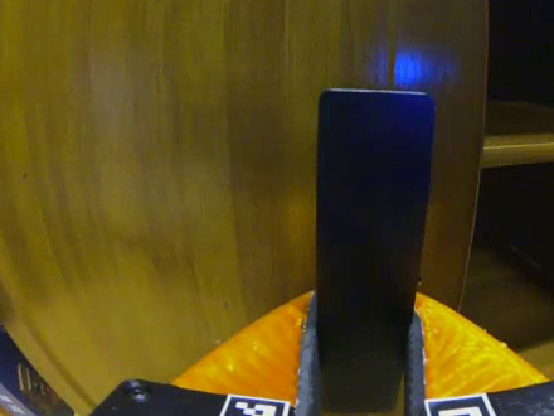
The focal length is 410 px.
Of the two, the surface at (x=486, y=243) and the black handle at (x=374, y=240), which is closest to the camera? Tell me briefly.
The black handle at (x=374, y=240) is the nearer one.
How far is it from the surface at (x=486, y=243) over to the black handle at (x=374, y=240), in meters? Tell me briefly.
Around 0.53 meters, point to point.
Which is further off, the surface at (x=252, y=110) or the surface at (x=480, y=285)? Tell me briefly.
I think the surface at (x=480, y=285).
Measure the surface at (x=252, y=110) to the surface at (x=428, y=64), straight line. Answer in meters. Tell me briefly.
Roughly 0.07 meters.
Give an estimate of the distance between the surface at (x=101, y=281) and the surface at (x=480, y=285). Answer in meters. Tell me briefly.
It's about 0.45 meters.
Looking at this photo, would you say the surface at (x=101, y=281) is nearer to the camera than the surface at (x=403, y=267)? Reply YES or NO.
NO
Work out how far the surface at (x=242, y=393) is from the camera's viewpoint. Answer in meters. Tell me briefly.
It's about 0.10 meters away.
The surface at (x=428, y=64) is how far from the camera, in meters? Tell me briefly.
It's roughly 0.13 meters from the lens.
